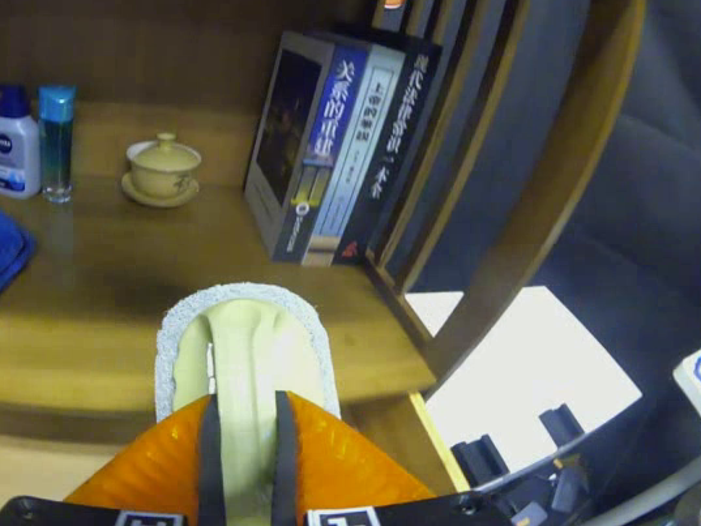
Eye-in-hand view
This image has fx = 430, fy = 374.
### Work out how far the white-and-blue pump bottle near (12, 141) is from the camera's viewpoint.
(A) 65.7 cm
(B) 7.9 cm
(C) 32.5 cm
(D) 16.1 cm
C

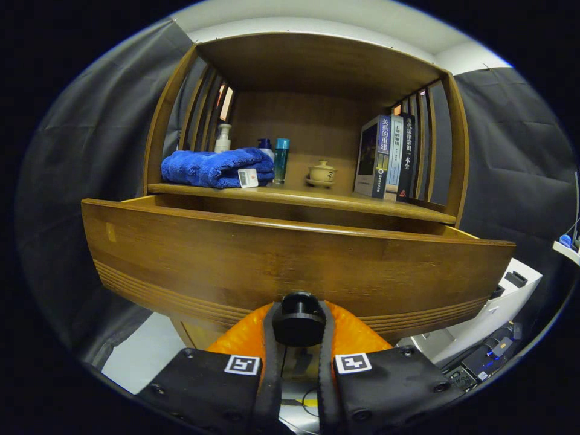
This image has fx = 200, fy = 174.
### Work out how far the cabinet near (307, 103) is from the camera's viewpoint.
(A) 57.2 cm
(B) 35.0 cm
A

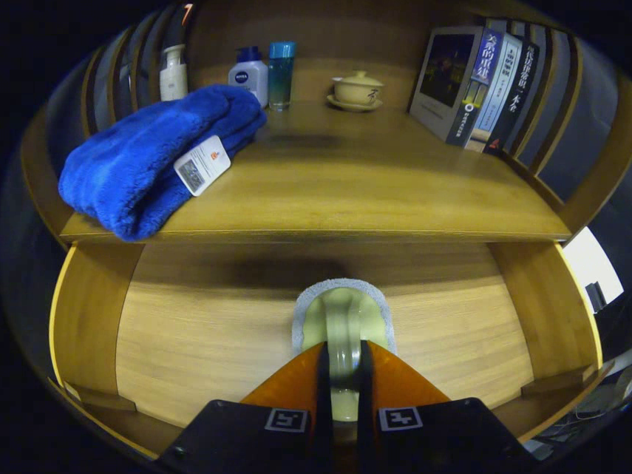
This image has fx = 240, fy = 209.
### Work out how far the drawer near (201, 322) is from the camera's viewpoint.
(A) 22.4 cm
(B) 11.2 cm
A

